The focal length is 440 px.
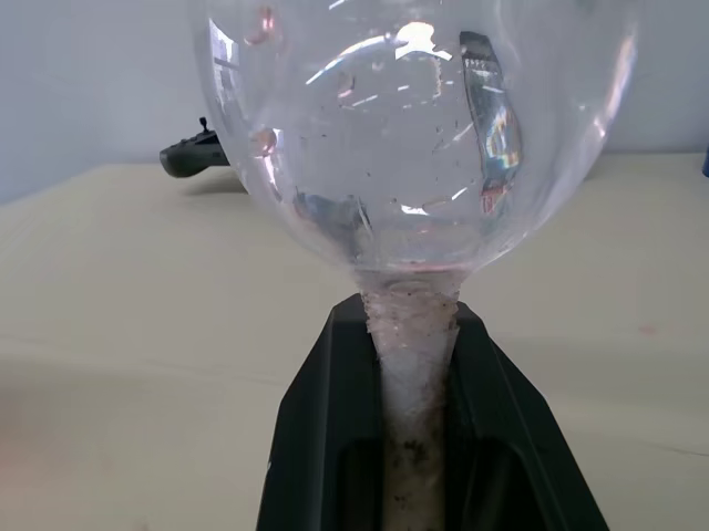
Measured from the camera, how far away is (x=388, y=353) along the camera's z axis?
0.07m

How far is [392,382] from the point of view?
0.07 metres

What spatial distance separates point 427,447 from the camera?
0.213 feet

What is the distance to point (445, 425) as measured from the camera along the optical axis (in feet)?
0.21

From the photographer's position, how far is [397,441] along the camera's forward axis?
6.5 centimetres

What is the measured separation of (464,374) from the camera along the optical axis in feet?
0.21

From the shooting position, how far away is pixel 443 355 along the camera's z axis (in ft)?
0.22

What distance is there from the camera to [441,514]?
0.213 feet

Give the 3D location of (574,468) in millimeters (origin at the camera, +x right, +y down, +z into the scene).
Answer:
(29, 27, 57)

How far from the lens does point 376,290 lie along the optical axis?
71mm
